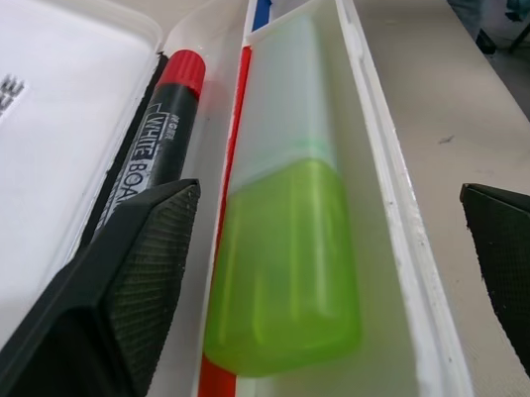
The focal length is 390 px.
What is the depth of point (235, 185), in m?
0.12
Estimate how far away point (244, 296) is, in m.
0.09
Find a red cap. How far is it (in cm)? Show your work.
Position in the image: (184, 69)
Edge pixels: (166, 66), (203, 77)
Span in the image = sqrt((203 - 166)^2 + (77 - 66)^2) = 39 px
True span ≈ 1.7 cm
Distance = focal length * true span / span in the image = 390 * 1.7 / 39 = 17.0 cm
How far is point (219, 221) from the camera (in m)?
0.11
